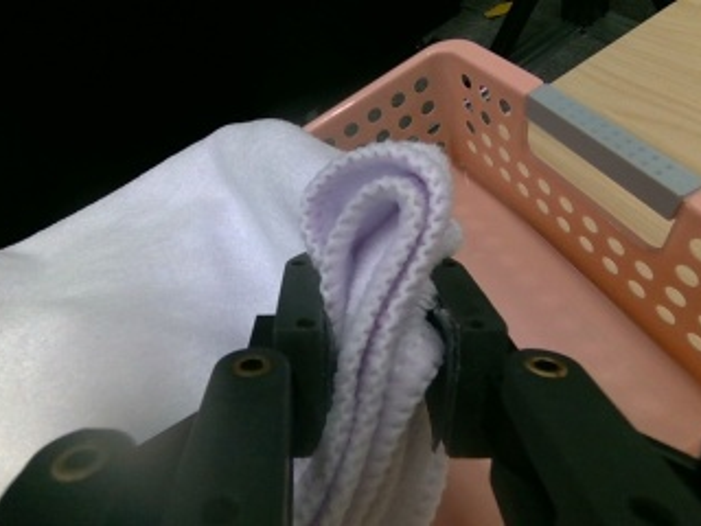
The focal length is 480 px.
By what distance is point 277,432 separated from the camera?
0.057m

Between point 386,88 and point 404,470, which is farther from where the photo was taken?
point 386,88

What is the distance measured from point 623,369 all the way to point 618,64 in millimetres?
206

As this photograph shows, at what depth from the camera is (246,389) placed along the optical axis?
2.55 inches

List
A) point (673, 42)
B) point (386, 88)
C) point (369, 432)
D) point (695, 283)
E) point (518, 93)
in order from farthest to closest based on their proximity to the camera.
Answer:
point (673, 42) > point (386, 88) > point (518, 93) > point (695, 283) > point (369, 432)

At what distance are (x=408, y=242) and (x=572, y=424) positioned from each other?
0.124ft

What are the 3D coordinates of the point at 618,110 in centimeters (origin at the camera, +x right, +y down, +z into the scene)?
(16.2, -9.2, 29.5)

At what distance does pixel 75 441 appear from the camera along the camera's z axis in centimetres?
5.7

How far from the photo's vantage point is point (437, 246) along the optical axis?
0.276 feet

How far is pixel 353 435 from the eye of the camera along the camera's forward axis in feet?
0.264

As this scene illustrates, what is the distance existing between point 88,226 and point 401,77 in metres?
0.171

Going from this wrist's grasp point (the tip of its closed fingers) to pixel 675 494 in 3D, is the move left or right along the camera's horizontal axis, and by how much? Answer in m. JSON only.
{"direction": "right", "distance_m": 0.030}

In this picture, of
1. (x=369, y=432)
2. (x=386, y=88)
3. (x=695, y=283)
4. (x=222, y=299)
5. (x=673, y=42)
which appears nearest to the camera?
(x=369, y=432)

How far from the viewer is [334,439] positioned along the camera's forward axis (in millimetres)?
80

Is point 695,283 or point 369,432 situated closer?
point 369,432

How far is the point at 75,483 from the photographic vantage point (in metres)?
0.051

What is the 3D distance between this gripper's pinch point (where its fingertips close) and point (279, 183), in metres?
0.069

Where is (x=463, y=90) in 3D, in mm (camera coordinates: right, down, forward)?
(60, -92, 257)

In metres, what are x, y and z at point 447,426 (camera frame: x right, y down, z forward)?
(0.016, 0.028, 0.081)

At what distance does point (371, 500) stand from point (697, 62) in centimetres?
33.5

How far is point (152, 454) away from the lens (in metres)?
0.058

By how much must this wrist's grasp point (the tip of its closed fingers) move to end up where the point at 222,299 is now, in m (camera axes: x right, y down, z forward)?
(-0.045, 0.005, 0.040)

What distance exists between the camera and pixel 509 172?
260mm

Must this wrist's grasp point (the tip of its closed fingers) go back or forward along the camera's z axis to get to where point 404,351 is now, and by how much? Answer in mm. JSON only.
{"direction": "back", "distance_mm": 30}

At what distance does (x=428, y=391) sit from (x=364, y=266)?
26 millimetres

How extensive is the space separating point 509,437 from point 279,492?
38 mm

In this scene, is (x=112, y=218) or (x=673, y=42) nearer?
(x=112, y=218)
